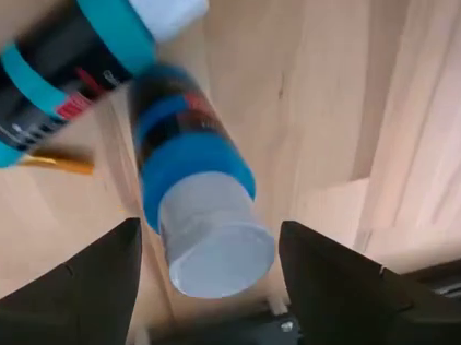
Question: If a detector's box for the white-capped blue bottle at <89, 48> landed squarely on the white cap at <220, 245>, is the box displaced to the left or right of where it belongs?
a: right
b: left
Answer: a

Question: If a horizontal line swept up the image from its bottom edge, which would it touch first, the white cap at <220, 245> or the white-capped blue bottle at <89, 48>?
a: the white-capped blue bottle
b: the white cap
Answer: b

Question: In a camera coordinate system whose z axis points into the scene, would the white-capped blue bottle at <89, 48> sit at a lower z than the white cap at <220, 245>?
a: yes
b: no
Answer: b

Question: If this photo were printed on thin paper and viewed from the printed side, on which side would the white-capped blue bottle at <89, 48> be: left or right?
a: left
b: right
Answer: a

